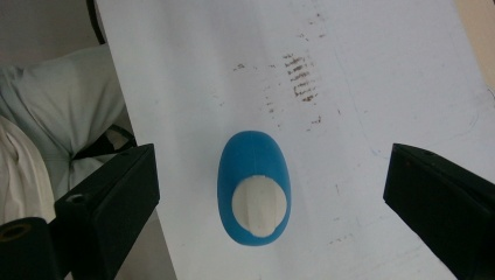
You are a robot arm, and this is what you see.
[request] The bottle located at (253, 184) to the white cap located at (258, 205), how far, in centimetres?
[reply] Roughly 1.3 cm.
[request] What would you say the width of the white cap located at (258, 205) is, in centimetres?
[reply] Roughly 3.2 cm.
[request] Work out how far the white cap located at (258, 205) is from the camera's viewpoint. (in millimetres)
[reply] Roughly 143 mm.
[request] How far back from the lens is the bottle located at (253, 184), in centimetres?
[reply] Roughly 15.0 cm.
